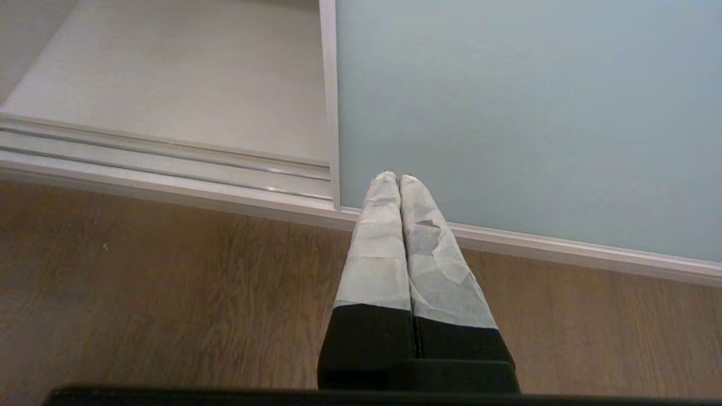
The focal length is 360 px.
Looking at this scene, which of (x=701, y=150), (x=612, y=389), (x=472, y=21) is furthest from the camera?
(x=612, y=389)

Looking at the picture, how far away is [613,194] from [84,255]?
3.120 ft

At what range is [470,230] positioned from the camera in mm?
694

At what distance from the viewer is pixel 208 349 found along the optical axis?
2.177 ft

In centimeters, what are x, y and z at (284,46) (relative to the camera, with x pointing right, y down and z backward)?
(-19.0, -38.2, -87.2)

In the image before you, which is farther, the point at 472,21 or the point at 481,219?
the point at 481,219

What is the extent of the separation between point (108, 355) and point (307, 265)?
0.392 meters

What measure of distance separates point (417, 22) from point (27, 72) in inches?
37.04

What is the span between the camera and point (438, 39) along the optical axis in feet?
1.051

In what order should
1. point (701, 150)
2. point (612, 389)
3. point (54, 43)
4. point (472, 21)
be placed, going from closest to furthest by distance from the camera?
1. point (472, 21)
2. point (701, 150)
3. point (612, 389)
4. point (54, 43)

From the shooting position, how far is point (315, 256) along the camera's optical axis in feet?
2.456

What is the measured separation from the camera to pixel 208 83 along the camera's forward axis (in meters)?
0.811

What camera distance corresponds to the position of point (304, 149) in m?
0.760

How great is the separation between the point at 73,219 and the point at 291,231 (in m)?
0.456

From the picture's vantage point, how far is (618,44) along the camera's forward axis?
30.4 centimetres

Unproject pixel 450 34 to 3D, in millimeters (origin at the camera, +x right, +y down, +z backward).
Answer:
(76, -148, -313)

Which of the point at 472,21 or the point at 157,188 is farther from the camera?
the point at 157,188

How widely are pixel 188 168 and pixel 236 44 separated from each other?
0.342 metres

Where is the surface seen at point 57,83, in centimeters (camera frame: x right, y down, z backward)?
(-67.5, -26.7, -78.9)

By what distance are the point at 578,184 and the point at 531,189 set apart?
2.40 inches

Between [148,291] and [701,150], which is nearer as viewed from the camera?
[701,150]

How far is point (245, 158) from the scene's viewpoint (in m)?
0.746

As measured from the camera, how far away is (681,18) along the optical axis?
0.911 feet
